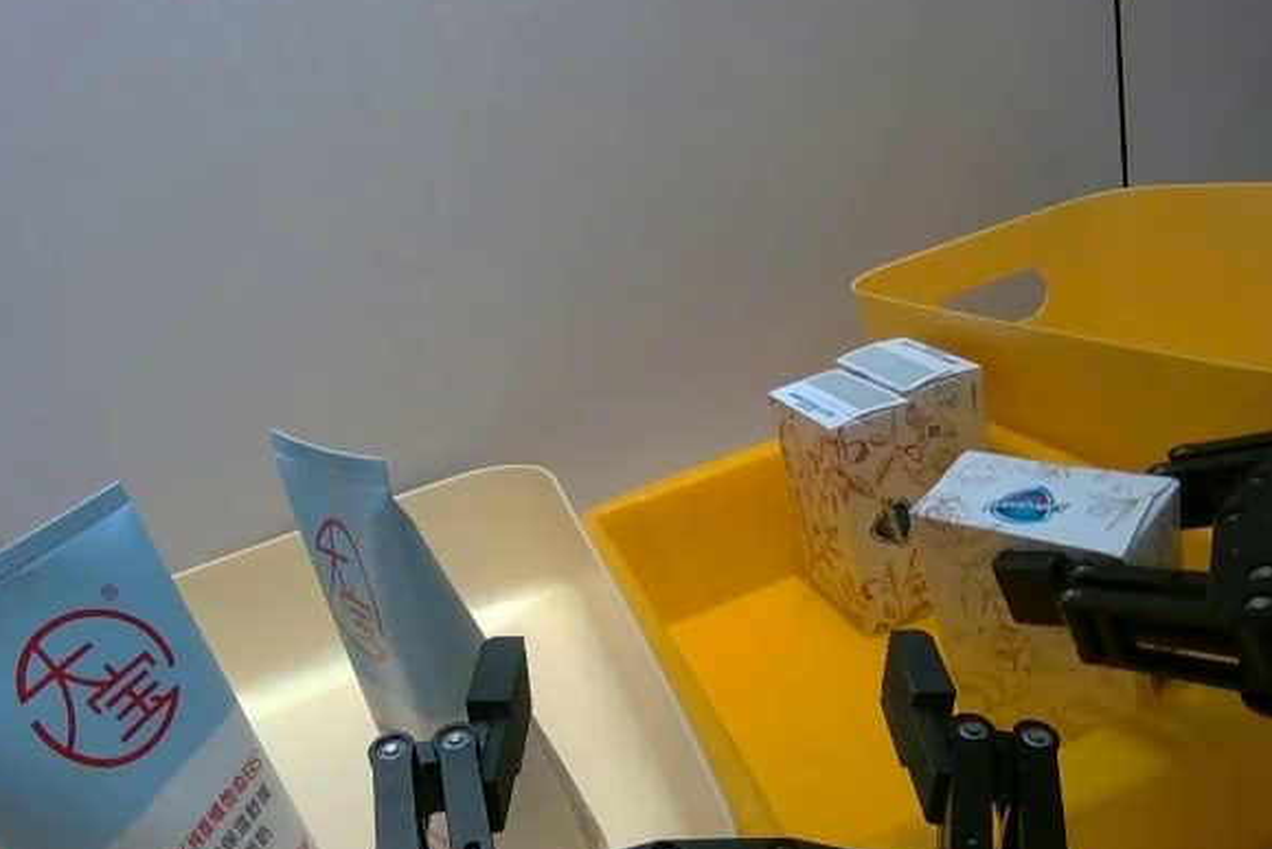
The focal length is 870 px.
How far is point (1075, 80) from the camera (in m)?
0.529
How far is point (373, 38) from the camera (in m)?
0.396
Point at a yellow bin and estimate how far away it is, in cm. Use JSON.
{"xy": [1209, 310], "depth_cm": 47.5}
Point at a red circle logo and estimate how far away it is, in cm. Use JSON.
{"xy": [93, 670], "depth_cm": 20.2}
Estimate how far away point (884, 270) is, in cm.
46.4
